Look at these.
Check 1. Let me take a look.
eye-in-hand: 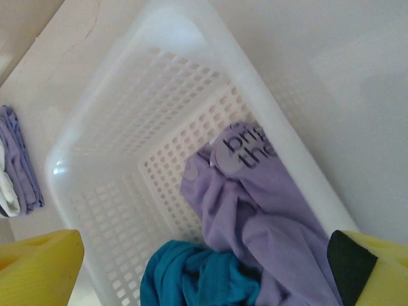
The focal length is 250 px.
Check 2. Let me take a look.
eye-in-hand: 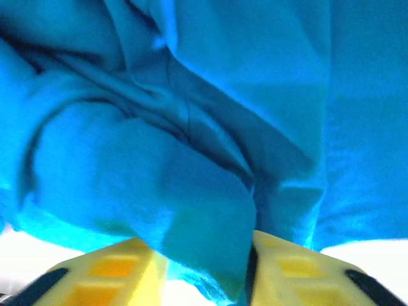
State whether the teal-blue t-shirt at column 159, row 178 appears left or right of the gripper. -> left
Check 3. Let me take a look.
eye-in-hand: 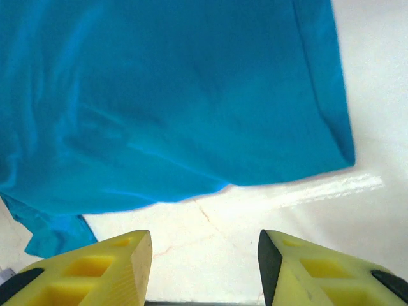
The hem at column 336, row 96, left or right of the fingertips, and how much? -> right by 94 mm
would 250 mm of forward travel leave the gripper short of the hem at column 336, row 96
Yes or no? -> no
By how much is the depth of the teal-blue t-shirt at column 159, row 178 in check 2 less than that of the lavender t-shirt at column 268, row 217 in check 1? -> 111 mm
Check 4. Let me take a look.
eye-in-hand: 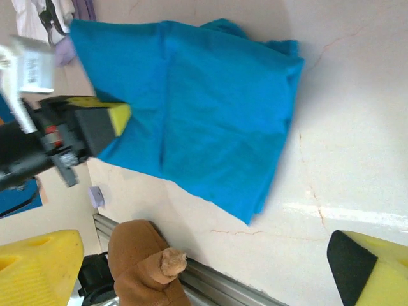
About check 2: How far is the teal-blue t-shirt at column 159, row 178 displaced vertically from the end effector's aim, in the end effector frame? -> up by 34 mm
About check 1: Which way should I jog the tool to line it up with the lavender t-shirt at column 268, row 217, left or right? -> right
